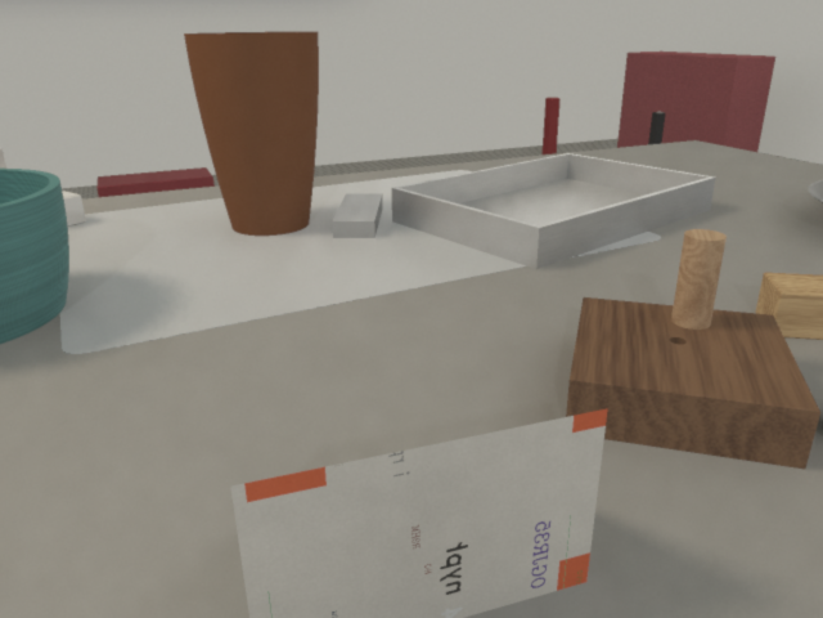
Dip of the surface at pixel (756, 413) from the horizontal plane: 90°
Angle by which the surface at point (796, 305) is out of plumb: 0°
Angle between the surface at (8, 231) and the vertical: 2°
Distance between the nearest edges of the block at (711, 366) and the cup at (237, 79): 24.1 cm
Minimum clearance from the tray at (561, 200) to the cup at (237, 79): 5.8 cm
